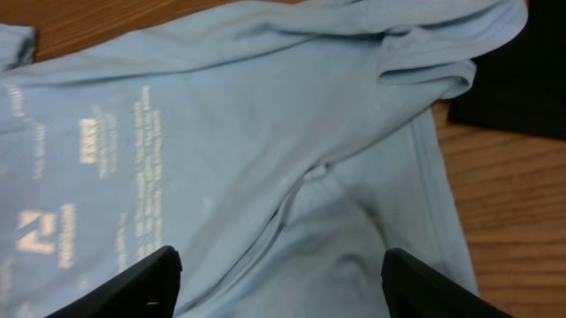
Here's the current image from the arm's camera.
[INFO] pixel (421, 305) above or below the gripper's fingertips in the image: Below
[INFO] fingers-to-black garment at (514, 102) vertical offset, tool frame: Up: 3.0 cm
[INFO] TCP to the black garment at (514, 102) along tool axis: 10.0 cm
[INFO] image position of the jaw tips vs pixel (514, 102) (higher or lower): Lower
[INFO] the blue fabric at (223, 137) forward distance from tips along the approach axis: 13.9 cm
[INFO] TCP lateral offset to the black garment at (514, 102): Right: 14.1 cm
